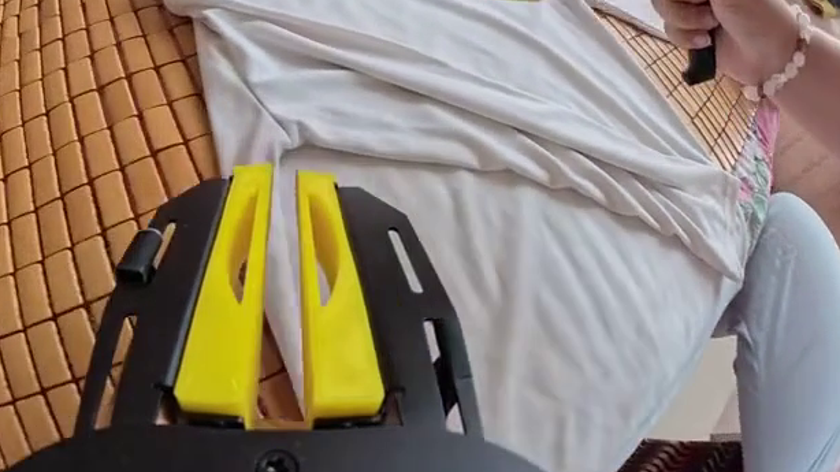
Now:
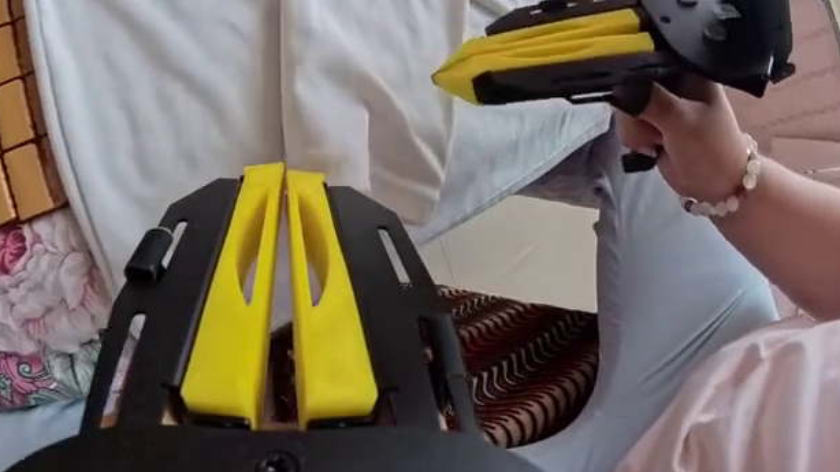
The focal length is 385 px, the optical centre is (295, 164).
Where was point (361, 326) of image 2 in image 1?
on the gripper
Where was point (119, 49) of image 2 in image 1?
hidden
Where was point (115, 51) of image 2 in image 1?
hidden
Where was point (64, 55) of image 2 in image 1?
hidden
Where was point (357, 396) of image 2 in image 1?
on the gripper
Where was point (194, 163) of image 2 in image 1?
out of view
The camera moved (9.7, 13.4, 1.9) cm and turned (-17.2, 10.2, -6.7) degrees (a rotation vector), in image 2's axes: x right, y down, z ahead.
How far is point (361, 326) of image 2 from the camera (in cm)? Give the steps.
Same point in image 1: it moves with the camera, so can't triangulate
Depth by eye: about 7.3 cm
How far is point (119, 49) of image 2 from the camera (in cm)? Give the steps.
Same point in image 1: hidden, so can't triangulate
Depth by eye: about 19.8 cm
